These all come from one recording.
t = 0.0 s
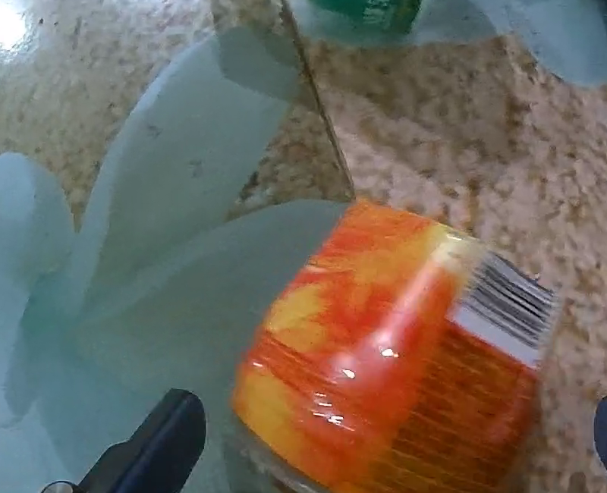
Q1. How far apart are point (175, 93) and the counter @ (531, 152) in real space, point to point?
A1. Just about 11.9 cm.

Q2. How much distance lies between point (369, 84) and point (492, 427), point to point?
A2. That's roughly 11.0 cm.

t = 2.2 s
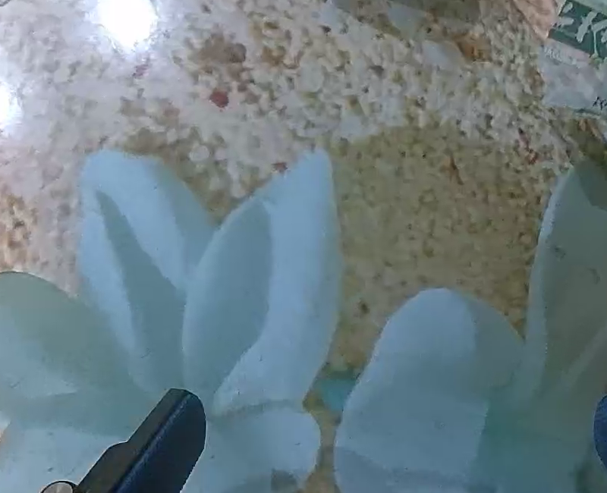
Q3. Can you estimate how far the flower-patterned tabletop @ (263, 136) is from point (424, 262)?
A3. Around 7.3 cm.

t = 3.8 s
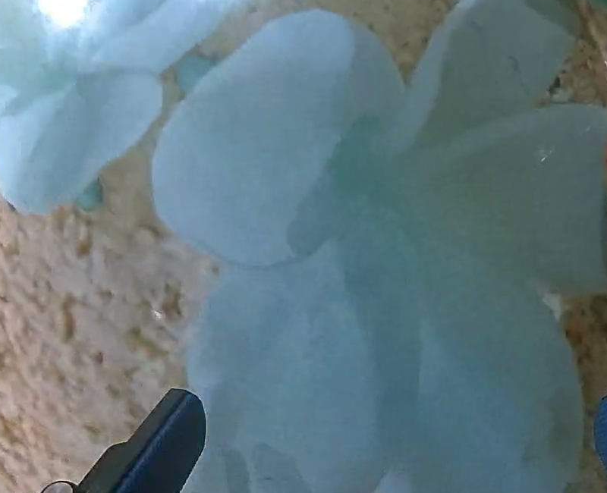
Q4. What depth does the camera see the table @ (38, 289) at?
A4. Approximately 13.9 cm.

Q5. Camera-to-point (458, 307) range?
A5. 13.6 cm, roughly.

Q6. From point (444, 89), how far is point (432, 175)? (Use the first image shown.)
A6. My estimate is 3.1 cm.

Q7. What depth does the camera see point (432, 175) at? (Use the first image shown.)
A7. It's roughly 14.0 cm from the lens.

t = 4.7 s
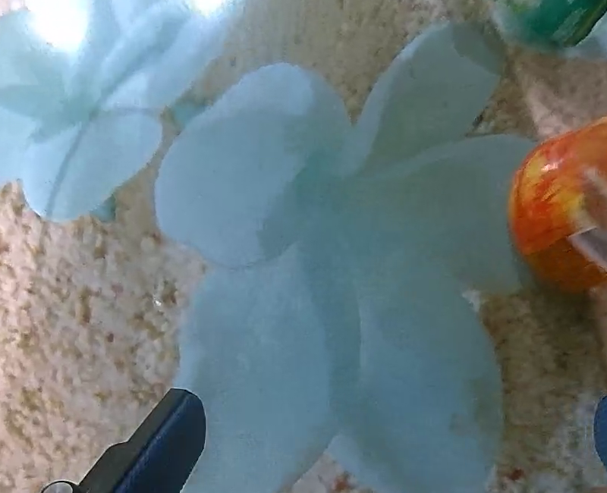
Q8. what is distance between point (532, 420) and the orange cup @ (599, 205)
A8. It comes to 9.7 cm.

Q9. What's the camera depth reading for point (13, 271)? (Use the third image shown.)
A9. Approximately 14.0 cm.

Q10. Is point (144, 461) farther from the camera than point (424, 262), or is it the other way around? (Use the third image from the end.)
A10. My answer is point (424, 262).

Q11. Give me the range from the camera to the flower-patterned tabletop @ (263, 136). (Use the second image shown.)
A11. That's 16.6 cm.

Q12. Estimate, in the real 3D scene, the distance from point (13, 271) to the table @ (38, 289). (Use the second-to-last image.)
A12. About 1.3 cm.

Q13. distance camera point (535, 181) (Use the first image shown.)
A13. Point (535, 181) sits about 14.1 cm away.

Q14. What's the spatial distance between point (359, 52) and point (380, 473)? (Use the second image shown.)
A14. Roughly 15.8 cm.

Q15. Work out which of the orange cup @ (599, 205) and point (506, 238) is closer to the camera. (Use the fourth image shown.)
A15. The orange cup @ (599, 205) is nearer the lens.

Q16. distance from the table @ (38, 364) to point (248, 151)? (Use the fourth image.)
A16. Close to 12.8 cm.

